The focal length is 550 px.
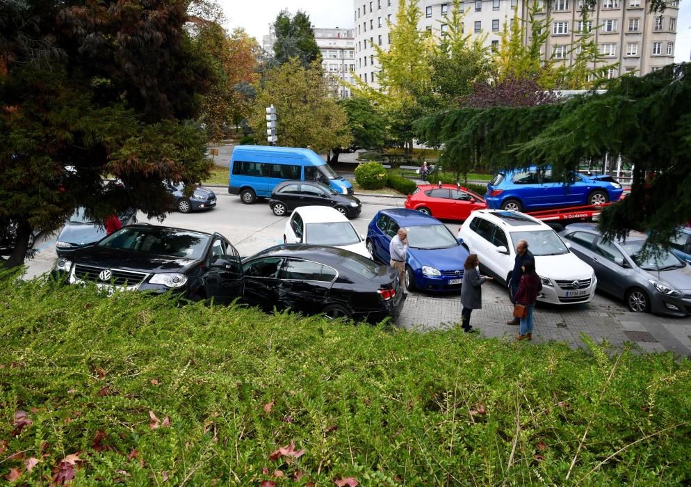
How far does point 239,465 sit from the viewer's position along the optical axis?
3.01m

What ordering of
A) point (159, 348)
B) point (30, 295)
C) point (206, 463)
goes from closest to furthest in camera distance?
1. point (206, 463)
2. point (159, 348)
3. point (30, 295)

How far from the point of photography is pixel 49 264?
1393 centimetres

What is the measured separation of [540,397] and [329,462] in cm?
177

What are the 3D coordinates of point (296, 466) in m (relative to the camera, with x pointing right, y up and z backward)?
(-0.28, -1.27, -3.12)

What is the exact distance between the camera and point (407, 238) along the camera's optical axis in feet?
44.9

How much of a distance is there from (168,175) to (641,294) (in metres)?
10.2

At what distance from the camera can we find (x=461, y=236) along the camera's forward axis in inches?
597

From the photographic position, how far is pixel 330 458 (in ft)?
10.5

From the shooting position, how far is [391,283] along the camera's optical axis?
9820mm

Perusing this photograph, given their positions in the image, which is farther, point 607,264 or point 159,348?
point 607,264

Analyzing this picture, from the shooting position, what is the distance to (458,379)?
4.10 meters

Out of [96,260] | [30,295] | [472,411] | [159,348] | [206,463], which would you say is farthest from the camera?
[96,260]

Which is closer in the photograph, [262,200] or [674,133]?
[674,133]

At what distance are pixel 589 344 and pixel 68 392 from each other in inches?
175

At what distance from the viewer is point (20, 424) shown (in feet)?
11.2

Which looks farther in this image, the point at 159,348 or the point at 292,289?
the point at 292,289

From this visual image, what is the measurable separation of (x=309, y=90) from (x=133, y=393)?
29952mm

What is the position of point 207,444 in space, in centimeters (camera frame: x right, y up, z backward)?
(-80, -116, -317)

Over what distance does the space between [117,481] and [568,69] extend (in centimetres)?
5382

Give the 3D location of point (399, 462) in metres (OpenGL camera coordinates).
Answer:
(0.31, -1.26, -3.14)

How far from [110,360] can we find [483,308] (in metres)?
9.34

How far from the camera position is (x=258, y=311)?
8.05m
